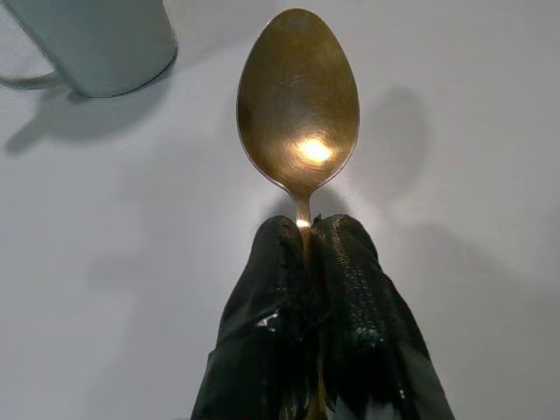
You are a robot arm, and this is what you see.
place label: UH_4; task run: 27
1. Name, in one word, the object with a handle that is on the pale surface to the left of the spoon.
Mug
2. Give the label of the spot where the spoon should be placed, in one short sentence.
The spoon should be placed at UH_4.
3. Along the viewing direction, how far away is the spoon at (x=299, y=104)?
11.8 centimeters.
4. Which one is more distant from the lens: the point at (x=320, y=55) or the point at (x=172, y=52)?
The point at (x=172, y=52).
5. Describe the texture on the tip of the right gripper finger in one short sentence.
It has a fine, bumpy, mesh-like texture.
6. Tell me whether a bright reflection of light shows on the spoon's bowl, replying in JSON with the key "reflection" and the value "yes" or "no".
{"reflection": "yes"}
